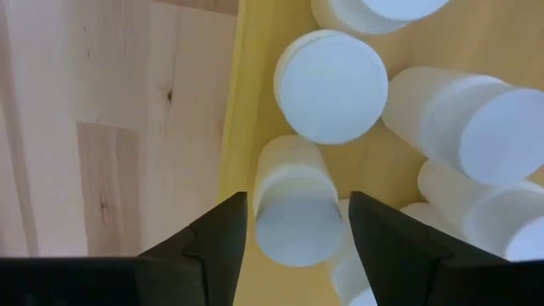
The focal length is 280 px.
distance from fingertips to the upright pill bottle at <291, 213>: 0.6 centimeters
